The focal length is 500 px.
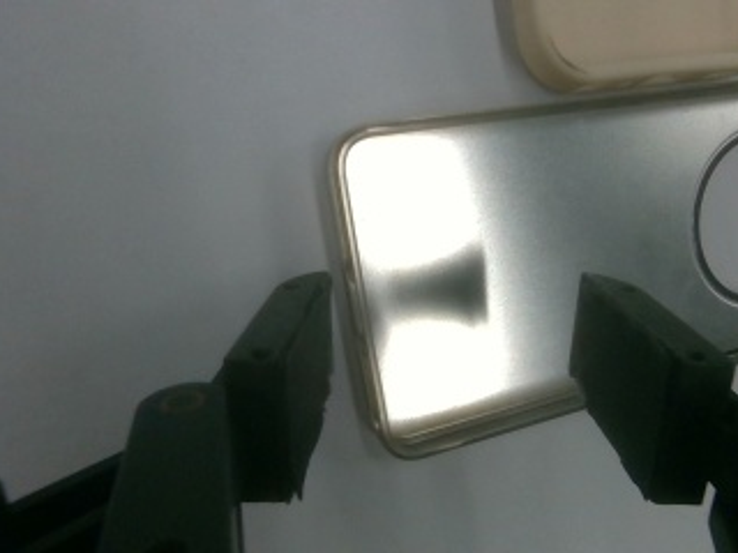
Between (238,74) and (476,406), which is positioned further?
(476,406)

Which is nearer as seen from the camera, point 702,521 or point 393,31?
point 393,31

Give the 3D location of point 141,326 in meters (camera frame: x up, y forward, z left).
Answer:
(-0.011, 0.114, 0.050)

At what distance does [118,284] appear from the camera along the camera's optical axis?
0.112 meters

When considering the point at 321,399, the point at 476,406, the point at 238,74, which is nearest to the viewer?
the point at 321,399

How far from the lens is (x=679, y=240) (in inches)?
5.57

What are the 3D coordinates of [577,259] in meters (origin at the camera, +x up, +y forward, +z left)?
(0.005, 0.135, -0.058)

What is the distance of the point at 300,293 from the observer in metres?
0.088

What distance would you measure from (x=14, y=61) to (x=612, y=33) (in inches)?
5.37

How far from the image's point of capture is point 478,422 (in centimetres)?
13.3

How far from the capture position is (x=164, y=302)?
11.4 centimetres

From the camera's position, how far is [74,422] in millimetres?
114

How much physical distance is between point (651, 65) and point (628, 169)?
0.089ft

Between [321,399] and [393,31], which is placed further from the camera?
[393,31]

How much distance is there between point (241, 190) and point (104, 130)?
0.094 feet

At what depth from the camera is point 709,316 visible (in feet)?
0.480

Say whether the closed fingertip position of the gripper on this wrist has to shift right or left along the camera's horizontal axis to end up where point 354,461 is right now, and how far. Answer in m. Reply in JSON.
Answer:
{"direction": "left", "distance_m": 0.021}

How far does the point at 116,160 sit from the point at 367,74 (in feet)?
0.188

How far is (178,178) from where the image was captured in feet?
0.364

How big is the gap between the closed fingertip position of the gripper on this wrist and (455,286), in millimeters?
18

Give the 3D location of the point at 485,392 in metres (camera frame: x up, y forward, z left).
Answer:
(-0.032, 0.134, -0.032)

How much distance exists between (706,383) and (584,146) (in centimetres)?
8.4

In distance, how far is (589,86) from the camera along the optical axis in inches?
4.76

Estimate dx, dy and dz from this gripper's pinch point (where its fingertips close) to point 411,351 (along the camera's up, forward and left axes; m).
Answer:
(-0.012, 0.016, 0.006)

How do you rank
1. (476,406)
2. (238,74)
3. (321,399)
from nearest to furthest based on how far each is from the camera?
(321,399) → (238,74) → (476,406)

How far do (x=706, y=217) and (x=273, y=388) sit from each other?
141mm

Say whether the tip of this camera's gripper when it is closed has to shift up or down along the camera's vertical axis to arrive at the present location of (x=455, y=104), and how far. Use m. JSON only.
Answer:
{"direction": "up", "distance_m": 0.049}
